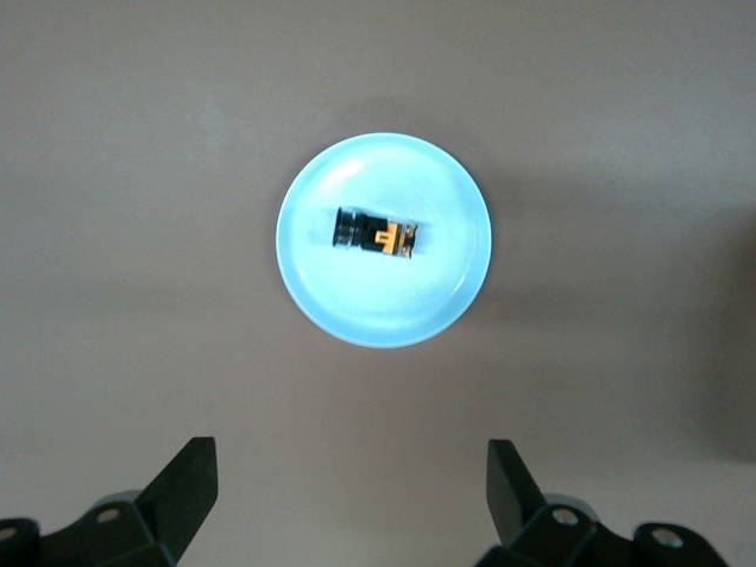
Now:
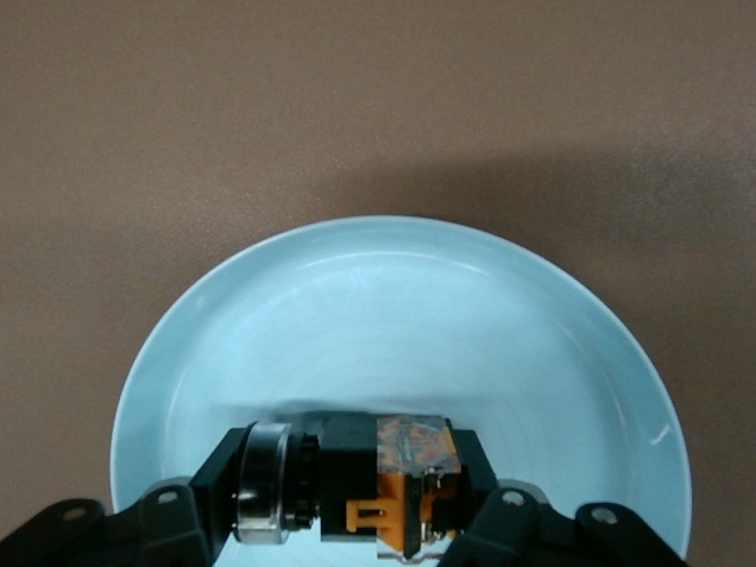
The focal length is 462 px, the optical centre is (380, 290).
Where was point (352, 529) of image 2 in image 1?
[376, 242]
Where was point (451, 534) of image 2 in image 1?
[408, 249]
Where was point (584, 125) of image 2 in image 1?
[473, 111]
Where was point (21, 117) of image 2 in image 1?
[250, 75]
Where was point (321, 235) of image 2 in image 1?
[373, 140]
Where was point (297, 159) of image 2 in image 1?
[365, 109]
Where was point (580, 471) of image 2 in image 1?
[458, 243]
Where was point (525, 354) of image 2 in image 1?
[442, 195]
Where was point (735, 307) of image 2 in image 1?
[519, 187]
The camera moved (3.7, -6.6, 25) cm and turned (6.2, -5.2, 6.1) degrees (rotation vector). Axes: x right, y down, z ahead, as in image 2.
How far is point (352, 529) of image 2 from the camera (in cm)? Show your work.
Same point in image 1: (376, 242)
Lens distortion: small
Corrected for the turn = (376, 242) rotated by (-6.2, 5.2, -6.1) degrees = (415, 291)
Shift in y = 291 - 529 = -238 px
Pixels from centre = 291 - 290 = 1 px
Depth = (focal length * move down - pixels from centre * move ahead) / shift = (462 * (-6.6) - 1 * 25) / (-238) = (-3049.2 - 25) / (-238) = -3074.2 / (-238) = 12.9 cm
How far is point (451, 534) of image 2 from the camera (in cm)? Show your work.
Same point in image 1: (408, 249)
Lens distortion: small
Corrected for the turn = (408, 249) rotated by (-6.2, 5.2, -6.1) degrees = (448, 294)
Shift in y = 294 - 534 = -240 px
Pixels from centre = 294 - 290 = 4 px
Depth = (focal length * move down - pixels from centre * move ahead) / shift = (462 * (-6.6) - 4 * 25) / (-240) = (-3049.2 - 100) / (-240) = -3149.2 / (-240) = 13.1 cm
